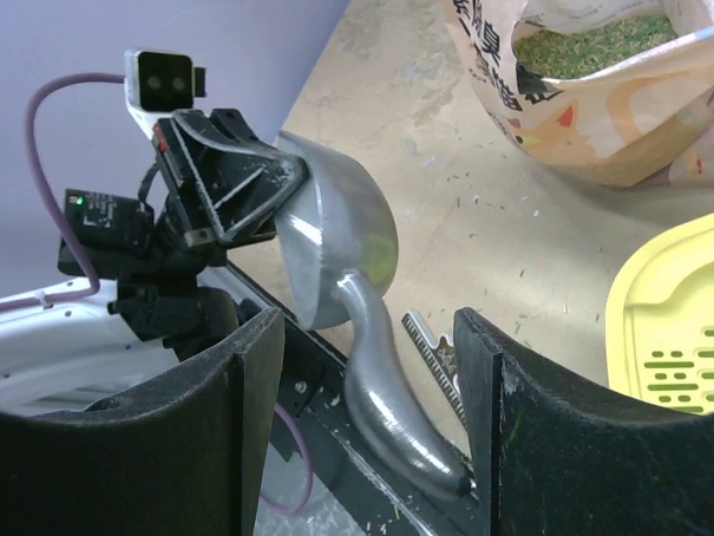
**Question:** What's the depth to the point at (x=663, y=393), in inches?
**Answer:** Approx. 10.3 inches.

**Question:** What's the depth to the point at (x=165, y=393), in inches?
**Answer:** Approx. 3.3 inches.

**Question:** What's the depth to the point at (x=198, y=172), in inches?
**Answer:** Approx. 12.4 inches.

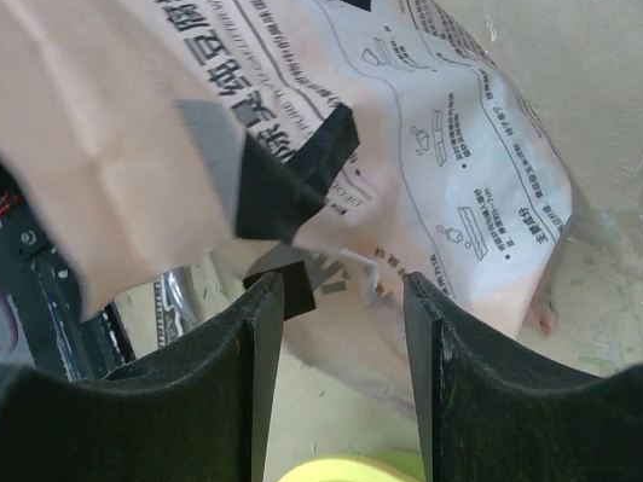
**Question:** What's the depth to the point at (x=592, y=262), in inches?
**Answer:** Approx. 10.8 inches.

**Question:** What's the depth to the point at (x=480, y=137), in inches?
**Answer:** Approx. 8.0 inches.

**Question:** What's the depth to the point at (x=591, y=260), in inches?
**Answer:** Approx. 10.8 inches.

